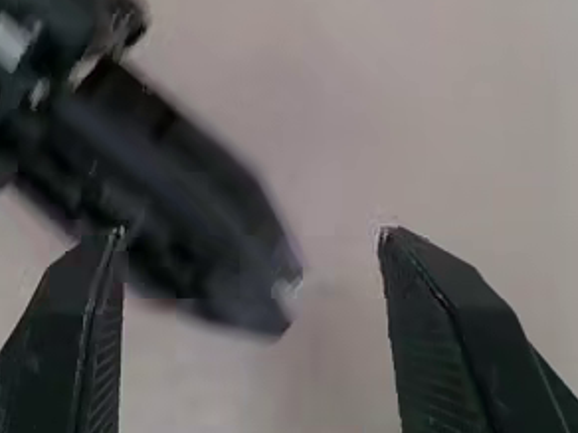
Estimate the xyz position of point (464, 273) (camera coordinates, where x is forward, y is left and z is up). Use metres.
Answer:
(0.091, -0.019, -0.006)

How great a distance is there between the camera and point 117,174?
0.170 metres

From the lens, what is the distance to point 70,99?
0.167 metres

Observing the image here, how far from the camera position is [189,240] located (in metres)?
0.177

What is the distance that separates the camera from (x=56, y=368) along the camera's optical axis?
0.237 ft

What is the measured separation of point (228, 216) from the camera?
17.8 centimetres

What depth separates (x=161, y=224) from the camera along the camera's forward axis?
6.95 inches

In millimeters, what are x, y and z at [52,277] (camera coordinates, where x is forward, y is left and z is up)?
(84, 26, -7)

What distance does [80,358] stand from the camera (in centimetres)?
7.4

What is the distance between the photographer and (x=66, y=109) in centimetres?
16.6

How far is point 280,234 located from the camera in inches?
7.50

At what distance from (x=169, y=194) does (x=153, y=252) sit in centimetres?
1.8

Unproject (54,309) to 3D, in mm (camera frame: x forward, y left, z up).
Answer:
(79, 24, -10)
